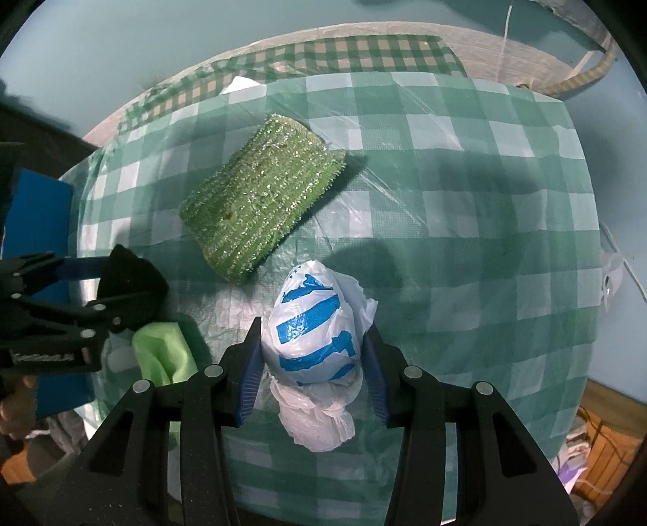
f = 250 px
Prompt: What's the range from the camera to the sponge seen at (258, 194)? Give it in centimeters. Reply in plain English.
Response: In this image, the depth of the sponge seen at (258, 194) is roughly 14.7 cm.

Prompt: Judging from the image, how far is the black cloth seen at (133, 283) from the sponge seen at (258, 194)? Give it in centimeters. Reply in plain English.
Response: The real-world distance between the black cloth seen at (133, 283) and the sponge seen at (258, 194) is approximately 10.7 cm.

Prompt: What's the distance to the black cloth seen at (133, 283) from the camera position? Give it in centimeters. Reply in plain English.
Response: From the lens, the black cloth seen at (133, 283) is about 13.9 cm away.

Prompt: How far away does point (141, 168) sit from the point where this was shot? Give it in centimeters. Reply in plain English.
Response: Point (141, 168) appears at a camera distance of 18.9 cm.

Prompt: What distance is there between point (422, 67) and point (235, 90)? Give it in centimeters. Reply in plain English.
Response: In the real scene, point (422, 67) and point (235, 90) are separated by 51.4 cm, point to point.

Prompt: Tell me the distance from the viewpoint to point (473, 113). Give it in centimeters. Reply in plain English.
Response: As far as I can tell, point (473, 113) is 13.4 cm from the camera.

Prompt: Given point (422, 67) and point (222, 178), return the one farther from the camera. Reply in plain English.
Response: Checking point (422, 67) against point (222, 178), the farther from the camera turns out to be point (422, 67).

